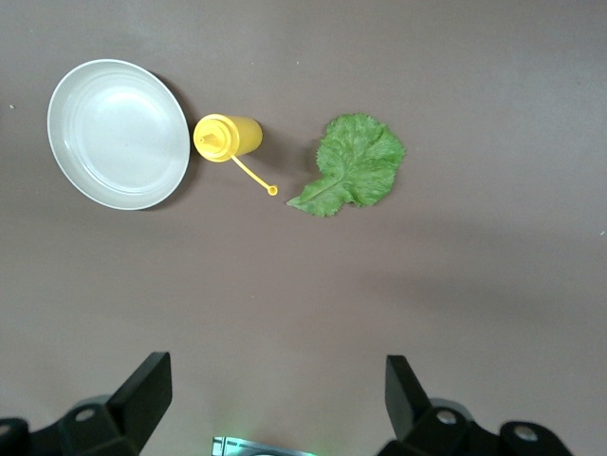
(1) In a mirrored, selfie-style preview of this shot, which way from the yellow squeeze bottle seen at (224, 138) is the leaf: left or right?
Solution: left
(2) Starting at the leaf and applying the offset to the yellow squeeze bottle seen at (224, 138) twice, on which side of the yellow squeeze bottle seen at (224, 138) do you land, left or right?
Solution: left
